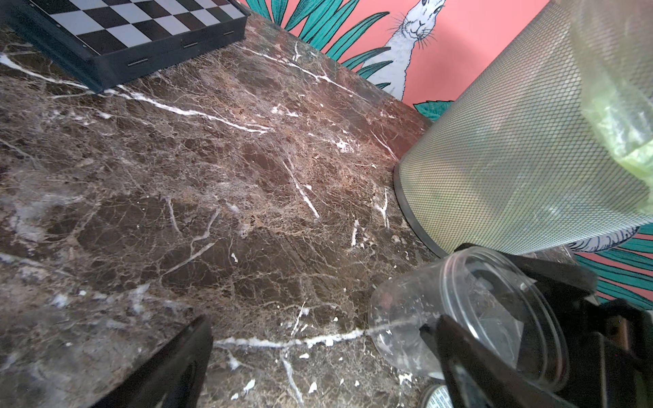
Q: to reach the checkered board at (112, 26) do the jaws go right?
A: nope
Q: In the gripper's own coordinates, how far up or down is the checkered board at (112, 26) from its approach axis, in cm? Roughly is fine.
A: up 13 cm
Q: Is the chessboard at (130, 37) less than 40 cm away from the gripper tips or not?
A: yep
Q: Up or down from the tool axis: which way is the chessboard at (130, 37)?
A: up
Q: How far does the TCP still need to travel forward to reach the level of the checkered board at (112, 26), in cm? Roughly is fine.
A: 22 cm
